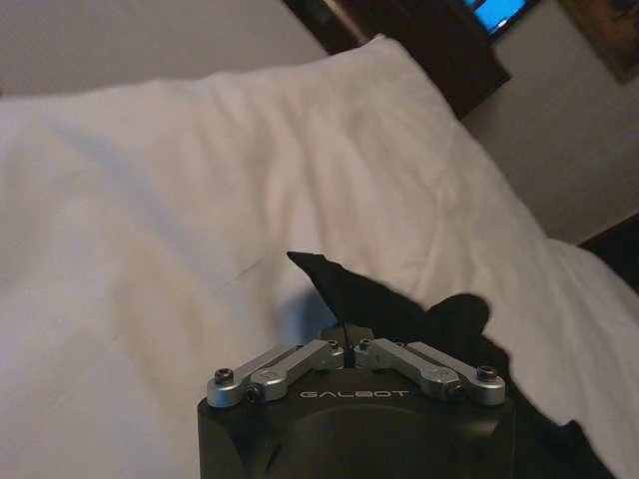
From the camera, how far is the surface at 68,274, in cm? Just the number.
17.6
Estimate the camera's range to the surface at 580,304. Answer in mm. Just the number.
952
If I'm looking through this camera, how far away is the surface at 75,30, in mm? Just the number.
554
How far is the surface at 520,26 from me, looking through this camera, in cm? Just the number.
281.9
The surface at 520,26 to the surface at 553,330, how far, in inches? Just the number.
115.9
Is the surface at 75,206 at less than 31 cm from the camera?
yes
